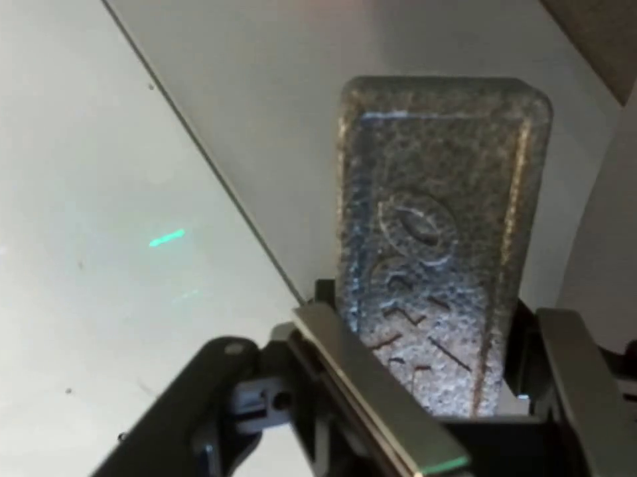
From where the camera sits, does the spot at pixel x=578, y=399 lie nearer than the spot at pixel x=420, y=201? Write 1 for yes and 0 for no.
1
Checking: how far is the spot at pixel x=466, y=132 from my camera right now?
It's roughly 12 cm from the lens.
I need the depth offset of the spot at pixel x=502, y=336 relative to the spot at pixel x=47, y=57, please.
Something like -30 cm.
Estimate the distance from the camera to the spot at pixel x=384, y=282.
Looks like 13 cm.
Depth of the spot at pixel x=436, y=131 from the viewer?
That's 12 cm.
